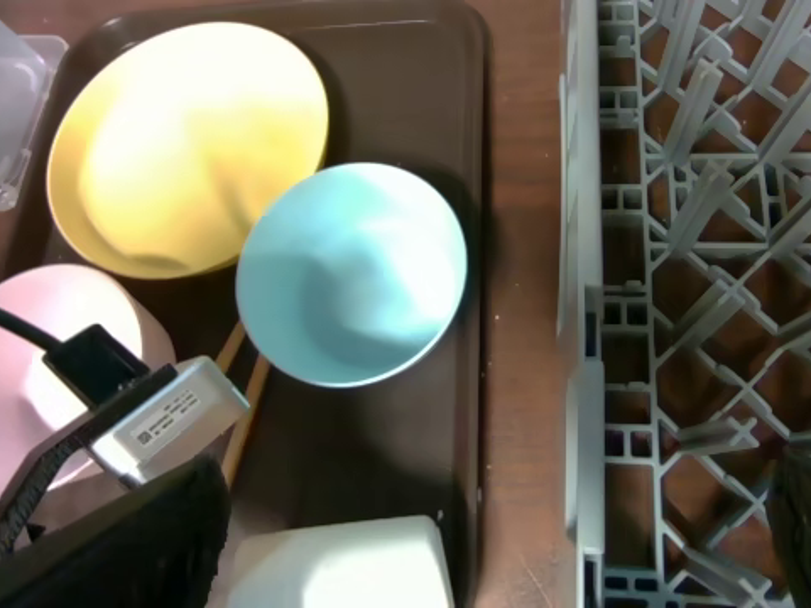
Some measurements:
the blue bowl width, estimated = 120 mm
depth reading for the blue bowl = 318 mm
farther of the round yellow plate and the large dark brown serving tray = The round yellow plate
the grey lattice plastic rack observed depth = 291 mm
